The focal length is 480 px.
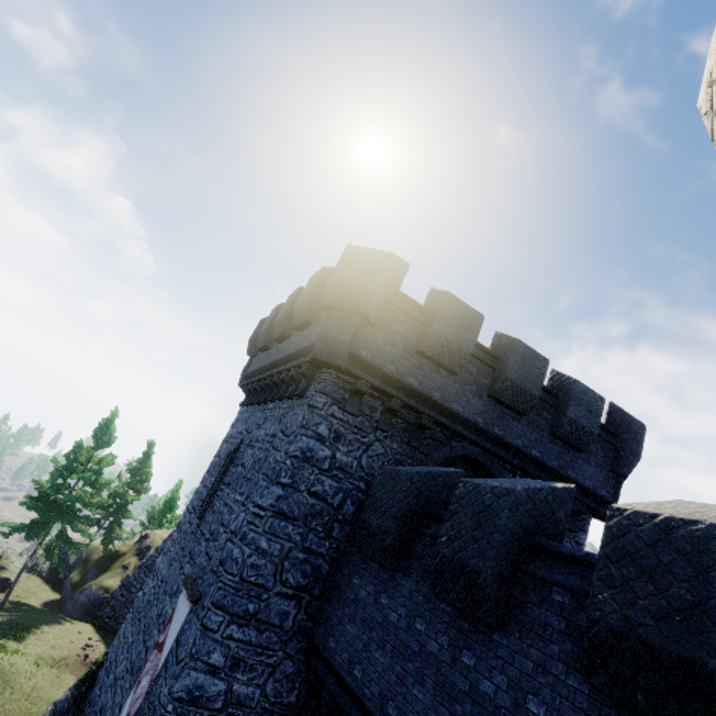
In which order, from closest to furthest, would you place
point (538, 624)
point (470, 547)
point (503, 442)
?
point (538, 624), point (470, 547), point (503, 442)

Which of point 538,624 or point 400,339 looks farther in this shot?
point 400,339

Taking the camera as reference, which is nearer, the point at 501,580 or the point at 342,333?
the point at 501,580

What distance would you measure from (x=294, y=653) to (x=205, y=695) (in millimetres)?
1824

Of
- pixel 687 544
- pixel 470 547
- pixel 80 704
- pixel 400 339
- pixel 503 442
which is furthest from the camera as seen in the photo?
pixel 80 704

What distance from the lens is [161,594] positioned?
50.7 feet

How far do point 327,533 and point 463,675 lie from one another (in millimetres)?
5252

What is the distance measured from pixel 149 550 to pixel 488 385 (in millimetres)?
34861

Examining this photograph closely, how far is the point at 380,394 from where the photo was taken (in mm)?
12614

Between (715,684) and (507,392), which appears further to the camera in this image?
(507,392)

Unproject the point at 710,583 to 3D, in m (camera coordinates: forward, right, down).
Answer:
(4.22, 3.16, 2.00)

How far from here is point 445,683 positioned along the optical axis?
280 inches

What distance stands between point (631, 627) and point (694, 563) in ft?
2.85

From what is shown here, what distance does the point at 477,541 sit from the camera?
7.11m

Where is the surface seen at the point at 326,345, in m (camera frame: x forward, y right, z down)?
(11.94, -0.72, -0.33)

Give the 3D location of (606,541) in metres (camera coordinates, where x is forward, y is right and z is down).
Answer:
(5.30, 2.77, 2.02)

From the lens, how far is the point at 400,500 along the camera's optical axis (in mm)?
9582

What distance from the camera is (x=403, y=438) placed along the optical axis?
41.7 ft

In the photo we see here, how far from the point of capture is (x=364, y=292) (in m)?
11.8

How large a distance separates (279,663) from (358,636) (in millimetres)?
2521

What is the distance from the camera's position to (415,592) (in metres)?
8.65

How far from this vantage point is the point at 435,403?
499 inches

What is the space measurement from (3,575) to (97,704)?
88.7 feet
